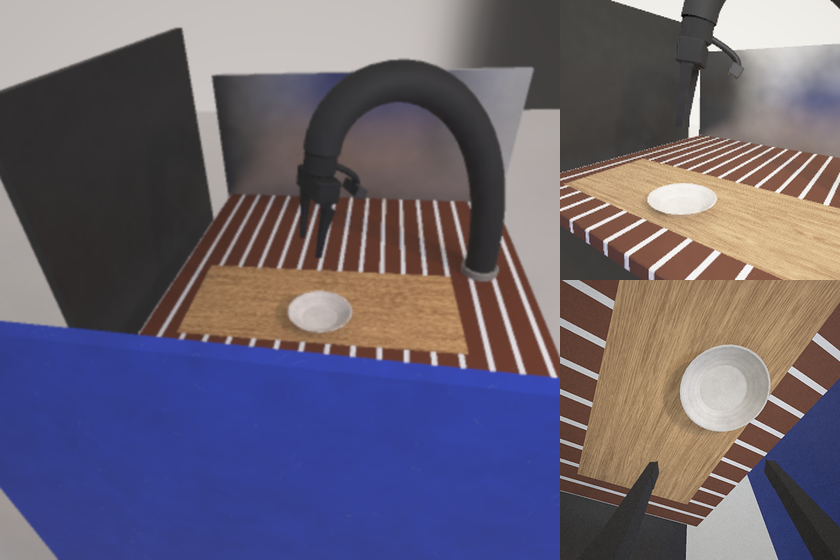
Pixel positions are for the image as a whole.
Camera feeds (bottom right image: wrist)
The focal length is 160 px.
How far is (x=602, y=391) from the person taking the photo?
0.938ft

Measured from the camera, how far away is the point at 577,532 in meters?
0.433

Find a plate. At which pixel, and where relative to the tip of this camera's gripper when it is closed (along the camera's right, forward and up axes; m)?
[725, 388], offset (0.035, 0.149, 0.095)

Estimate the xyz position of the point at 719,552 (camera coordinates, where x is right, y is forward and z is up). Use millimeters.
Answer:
(263, 2227, -1816)

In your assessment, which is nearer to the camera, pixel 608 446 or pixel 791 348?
pixel 791 348

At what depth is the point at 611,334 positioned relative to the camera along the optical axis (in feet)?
0.799

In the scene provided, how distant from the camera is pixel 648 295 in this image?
0.223m

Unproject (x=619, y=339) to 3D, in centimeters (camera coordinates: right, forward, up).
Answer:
(-12.2, 24.7, 12.2)

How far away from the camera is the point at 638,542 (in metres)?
0.482

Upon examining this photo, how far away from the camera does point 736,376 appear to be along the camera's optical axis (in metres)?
0.278

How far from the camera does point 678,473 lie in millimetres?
391

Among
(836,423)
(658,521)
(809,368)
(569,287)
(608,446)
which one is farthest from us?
(836,423)

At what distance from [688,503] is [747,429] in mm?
272

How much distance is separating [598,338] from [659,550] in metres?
0.576

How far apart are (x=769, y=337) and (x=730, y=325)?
0.210 ft

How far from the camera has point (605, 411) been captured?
305 millimetres

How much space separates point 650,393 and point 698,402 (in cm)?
8.7

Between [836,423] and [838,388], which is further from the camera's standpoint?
[838,388]
